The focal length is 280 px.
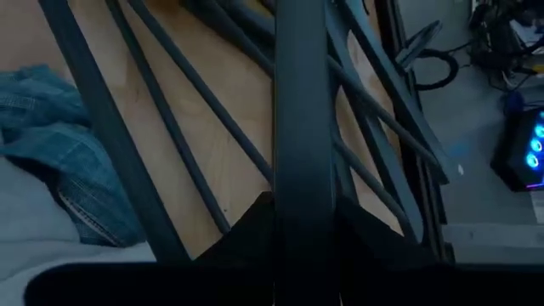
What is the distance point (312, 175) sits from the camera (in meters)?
0.09

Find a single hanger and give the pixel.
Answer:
(303,101)

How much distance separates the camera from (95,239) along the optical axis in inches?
6.59

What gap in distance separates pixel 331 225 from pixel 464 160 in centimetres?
195.8

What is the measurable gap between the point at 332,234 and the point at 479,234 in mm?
422

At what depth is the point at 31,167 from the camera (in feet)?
0.46

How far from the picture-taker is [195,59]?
267 mm

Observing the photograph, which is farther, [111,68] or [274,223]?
[111,68]

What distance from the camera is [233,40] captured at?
286mm

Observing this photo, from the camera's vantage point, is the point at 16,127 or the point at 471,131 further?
the point at 471,131

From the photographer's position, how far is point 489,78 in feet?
6.42

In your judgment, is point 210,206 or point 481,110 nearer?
point 210,206

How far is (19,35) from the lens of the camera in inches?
8.41

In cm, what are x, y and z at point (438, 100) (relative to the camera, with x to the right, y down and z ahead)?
(99.4, -32.7, 166.0)

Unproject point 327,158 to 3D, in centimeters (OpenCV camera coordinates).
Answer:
(1.7, 0.1, 8.6)

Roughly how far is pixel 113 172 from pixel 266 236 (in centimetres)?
14.5

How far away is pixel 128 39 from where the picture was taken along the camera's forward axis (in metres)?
0.24

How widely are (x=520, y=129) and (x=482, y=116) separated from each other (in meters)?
0.34
